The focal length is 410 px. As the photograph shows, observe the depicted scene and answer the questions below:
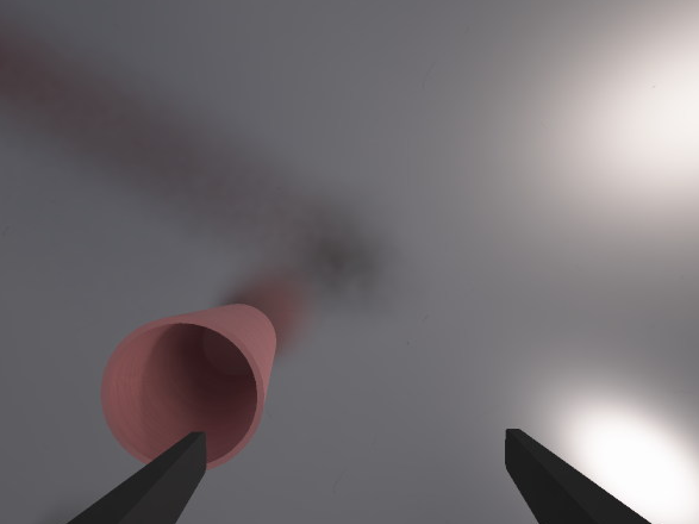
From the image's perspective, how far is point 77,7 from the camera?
0.834ft

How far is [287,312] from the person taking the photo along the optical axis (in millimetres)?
268

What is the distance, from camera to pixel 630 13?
10.02 inches

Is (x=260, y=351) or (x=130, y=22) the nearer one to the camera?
(x=260, y=351)

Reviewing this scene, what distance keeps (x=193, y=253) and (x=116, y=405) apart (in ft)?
0.35

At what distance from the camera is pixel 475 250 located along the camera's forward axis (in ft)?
0.87

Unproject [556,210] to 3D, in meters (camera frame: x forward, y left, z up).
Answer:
(0.264, -0.136, 0.034)

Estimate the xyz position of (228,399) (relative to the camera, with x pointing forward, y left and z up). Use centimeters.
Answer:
(23.8, 7.0, -8.0)

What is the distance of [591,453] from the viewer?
0.905ft

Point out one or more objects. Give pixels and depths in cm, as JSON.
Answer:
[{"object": "cup", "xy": [191, 381], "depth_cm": 24.0}]

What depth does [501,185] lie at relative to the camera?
262 mm

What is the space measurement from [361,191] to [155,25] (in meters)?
0.16

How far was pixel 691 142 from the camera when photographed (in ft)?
0.85

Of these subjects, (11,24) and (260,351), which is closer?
(260,351)

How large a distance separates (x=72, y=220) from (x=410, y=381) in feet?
0.80

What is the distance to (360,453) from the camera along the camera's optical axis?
0.904 ft

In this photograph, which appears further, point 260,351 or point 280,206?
point 280,206

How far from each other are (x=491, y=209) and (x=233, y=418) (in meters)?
0.20
